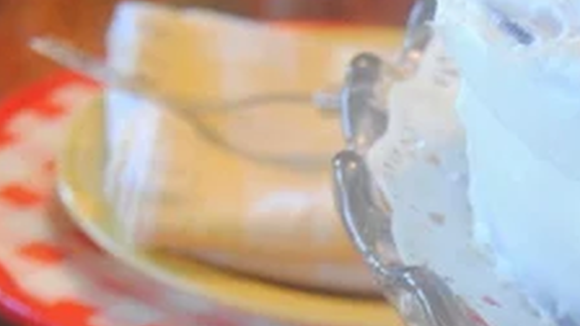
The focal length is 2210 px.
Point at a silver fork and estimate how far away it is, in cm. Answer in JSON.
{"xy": [200, 107], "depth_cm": 74.0}
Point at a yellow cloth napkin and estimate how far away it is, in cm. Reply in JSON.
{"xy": [216, 177], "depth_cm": 70.8}
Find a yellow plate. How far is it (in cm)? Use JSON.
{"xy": [200, 272], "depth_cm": 68.8}
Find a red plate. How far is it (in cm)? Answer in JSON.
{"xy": [135, 304], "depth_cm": 68.7}
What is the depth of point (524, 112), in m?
0.56
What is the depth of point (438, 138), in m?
0.63
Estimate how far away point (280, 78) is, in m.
0.76
